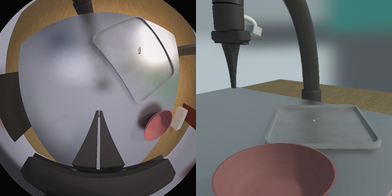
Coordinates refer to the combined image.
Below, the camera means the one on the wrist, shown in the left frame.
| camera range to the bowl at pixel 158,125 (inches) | 11.2 |
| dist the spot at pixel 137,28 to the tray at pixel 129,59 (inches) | 6.1 |
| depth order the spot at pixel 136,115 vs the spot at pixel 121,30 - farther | spot at pixel 136,115 |
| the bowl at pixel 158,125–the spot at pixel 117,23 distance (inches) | 20.2 |
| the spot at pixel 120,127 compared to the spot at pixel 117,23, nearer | spot at pixel 117,23 |
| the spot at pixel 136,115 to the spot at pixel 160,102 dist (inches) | 5.5 |
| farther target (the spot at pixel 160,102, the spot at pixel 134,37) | spot at pixel 160,102 |
